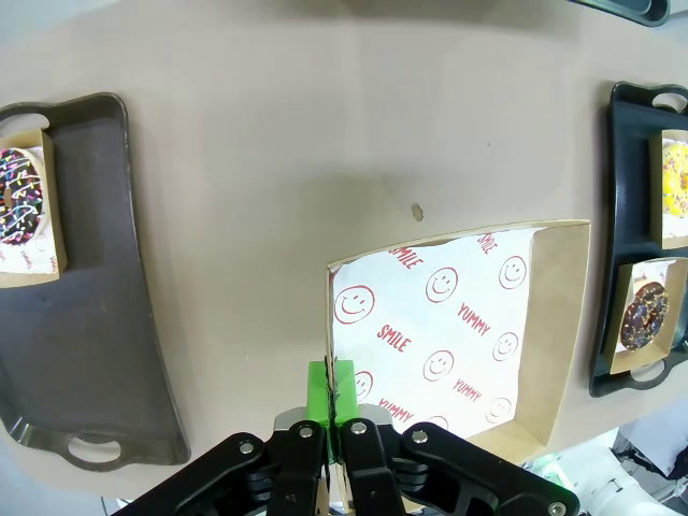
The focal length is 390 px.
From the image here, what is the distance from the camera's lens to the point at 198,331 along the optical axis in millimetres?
360

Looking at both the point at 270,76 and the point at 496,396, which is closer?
the point at 496,396

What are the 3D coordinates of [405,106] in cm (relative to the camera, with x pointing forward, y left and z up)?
(33.1, -5.7, 14.2)

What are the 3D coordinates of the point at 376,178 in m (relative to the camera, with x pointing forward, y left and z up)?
(0.344, -0.030, 0.076)

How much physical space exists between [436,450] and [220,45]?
34.9cm

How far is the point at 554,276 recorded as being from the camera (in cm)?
17.1

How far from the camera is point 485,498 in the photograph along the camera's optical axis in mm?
75

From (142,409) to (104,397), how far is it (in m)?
0.048

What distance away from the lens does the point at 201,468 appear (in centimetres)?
8.5

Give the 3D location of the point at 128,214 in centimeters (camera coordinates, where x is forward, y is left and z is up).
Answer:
(32.4, 20.1, 4.6)

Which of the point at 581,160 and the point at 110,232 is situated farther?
the point at 581,160

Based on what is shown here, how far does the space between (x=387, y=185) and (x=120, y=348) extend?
315mm

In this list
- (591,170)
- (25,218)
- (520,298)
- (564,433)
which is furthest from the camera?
(564,433)

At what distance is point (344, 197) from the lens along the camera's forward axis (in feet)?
1.132

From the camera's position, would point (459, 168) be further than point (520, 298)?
Yes

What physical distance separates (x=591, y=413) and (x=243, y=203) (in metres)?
0.533

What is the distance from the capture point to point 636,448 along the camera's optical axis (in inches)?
59.70

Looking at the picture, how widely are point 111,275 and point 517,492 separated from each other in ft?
1.234

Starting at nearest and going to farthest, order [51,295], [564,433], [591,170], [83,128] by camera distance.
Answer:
1. [83,128]
2. [51,295]
3. [591,170]
4. [564,433]

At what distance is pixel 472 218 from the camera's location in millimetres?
362

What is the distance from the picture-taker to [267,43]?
12.01 inches

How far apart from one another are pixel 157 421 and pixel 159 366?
76 millimetres

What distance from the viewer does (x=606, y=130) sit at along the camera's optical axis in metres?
0.355
